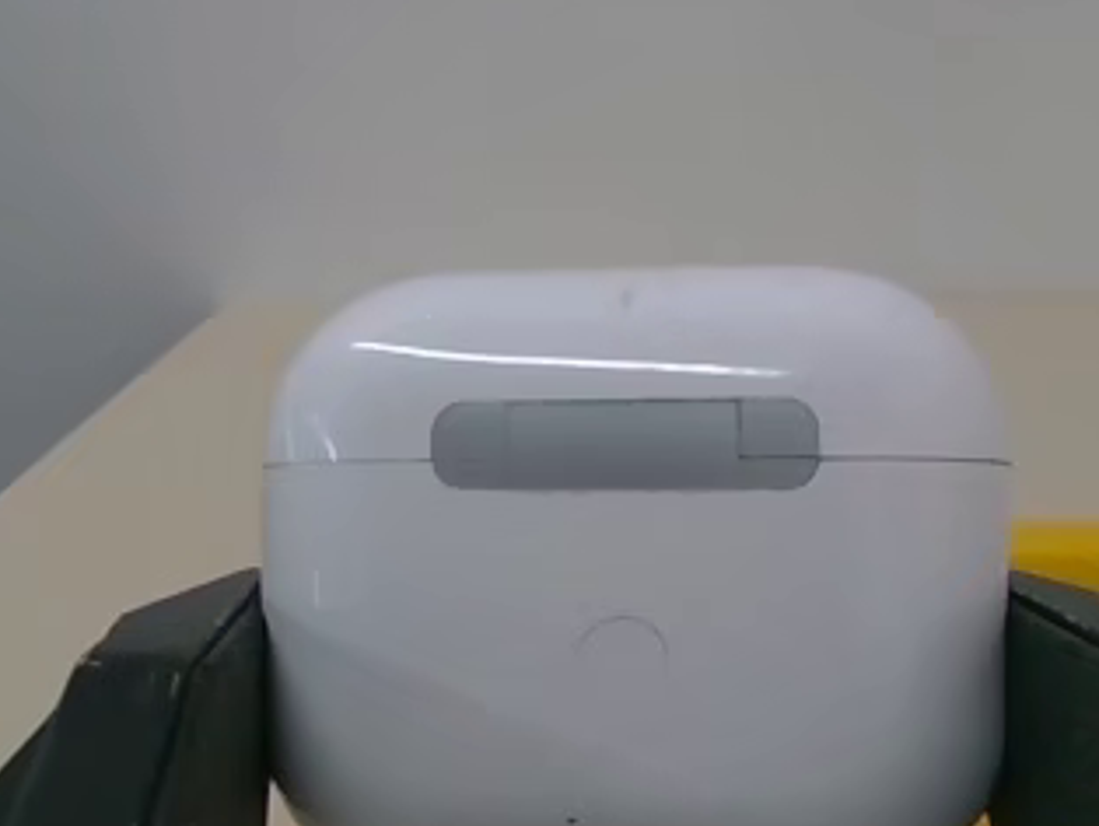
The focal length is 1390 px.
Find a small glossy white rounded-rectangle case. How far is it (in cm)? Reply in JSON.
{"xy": [635, 579], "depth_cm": 8.6}
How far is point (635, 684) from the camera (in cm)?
8.6
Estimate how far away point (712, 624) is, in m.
0.086
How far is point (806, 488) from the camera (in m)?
0.086
